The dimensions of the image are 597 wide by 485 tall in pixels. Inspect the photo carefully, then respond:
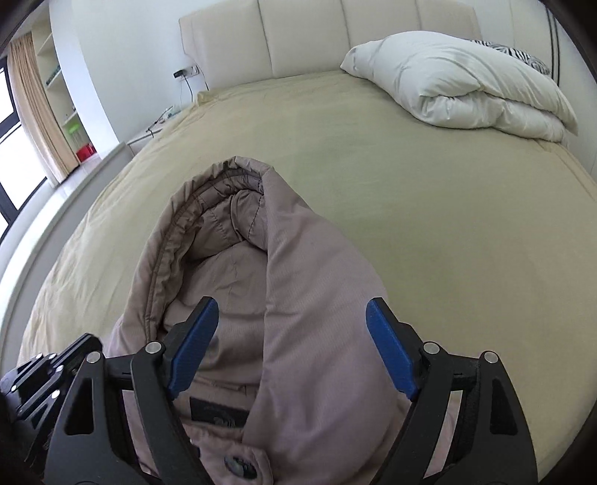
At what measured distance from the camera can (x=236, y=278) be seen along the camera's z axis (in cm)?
20.3

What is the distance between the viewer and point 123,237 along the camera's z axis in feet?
1.088

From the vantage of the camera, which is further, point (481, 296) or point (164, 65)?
point (164, 65)

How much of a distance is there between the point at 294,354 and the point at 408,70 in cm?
61.2

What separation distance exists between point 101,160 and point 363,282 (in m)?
1.567

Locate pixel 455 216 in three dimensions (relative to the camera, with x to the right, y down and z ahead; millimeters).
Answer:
(212, -31, 245)

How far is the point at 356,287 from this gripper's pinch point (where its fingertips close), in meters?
0.040

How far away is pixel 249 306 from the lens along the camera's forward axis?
0.602ft

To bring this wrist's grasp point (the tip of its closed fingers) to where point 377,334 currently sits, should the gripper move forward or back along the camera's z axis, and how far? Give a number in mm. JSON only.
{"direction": "back", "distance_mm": 37}

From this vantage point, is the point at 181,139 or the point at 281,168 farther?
the point at 181,139

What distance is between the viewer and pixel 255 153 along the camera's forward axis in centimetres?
43.4

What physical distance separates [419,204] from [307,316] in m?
0.232

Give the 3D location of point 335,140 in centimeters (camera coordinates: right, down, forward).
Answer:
(8.7, -19.3, 41.9)

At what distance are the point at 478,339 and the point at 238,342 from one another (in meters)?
0.213

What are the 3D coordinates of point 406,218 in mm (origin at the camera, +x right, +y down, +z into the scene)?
(141, -27, 258)

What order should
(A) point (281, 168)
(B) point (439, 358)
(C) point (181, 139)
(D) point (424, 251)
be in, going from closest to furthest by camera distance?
1. (B) point (439, 358)
2. (D) point (424, 251)
3. (A) point (281, 168)
4. (C) point (181, 139)

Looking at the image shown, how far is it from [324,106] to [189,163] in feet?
1.324

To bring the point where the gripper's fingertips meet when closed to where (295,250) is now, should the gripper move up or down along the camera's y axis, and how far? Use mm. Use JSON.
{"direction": "up", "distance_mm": 29}

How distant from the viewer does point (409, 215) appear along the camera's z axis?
259 millimetres

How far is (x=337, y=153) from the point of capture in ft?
1.260

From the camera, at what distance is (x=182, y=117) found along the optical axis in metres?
0.858

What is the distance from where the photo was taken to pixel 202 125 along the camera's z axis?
686mm

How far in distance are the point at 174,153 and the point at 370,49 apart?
0.754 metres

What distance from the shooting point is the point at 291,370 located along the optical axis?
11.4cm

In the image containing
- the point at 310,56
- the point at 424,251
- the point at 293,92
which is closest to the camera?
the point at 424,251

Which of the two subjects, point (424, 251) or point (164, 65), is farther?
point (164, 65)

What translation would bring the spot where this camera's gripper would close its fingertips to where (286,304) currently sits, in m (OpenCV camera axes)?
(-0.004, 0.002, 0.005)
